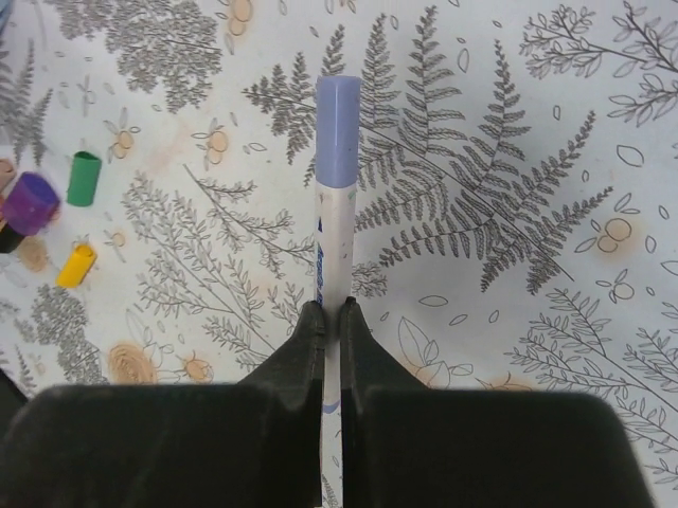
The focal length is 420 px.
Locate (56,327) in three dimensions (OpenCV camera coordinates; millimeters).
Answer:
(-195, 48, 284)

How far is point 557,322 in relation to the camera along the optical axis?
0.17m

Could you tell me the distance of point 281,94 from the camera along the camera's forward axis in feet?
0.61

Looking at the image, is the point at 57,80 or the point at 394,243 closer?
the point at 394,243

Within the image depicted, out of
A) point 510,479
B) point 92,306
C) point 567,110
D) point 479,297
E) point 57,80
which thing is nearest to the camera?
point 510,479

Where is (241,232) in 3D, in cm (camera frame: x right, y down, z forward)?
(-5.0, -1.3, 21.3)

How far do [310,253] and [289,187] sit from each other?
0.03 metres

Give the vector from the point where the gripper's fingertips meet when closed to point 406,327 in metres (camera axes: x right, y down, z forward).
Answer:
(0.032, 0.013, 0.044)

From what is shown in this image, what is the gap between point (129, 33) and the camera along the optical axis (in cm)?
20.8

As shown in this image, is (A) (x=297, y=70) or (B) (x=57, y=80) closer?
(A) (x=297, y=70)

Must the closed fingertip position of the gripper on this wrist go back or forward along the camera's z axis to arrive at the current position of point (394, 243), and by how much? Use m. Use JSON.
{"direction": "forward", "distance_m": 0.037}

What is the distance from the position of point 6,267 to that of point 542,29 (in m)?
0.35

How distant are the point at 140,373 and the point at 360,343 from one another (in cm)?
21.6

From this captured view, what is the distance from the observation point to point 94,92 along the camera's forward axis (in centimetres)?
22.4

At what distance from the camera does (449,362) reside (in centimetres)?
19.0

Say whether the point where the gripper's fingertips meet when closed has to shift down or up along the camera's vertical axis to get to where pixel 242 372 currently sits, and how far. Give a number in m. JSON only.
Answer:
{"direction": "down", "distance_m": 0.045}

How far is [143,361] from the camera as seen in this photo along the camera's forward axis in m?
0.26

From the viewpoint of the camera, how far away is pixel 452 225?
175 millimetres

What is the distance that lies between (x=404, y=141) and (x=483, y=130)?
1.24 inches

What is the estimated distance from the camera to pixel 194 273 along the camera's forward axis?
9.05 inches

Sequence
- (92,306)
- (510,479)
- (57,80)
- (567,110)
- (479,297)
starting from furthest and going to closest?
(92,306)
(57,80)
(479,297)
(567,110)
(510,479)

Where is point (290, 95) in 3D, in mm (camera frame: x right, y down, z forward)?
(-22, -73, 186)

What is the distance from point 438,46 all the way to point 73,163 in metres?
0.20

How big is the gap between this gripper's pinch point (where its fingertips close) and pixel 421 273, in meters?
0.05

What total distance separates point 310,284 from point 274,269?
2.1 cm

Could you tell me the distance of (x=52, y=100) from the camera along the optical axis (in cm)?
23.6

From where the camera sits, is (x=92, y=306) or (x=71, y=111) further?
(x=92, y=306)
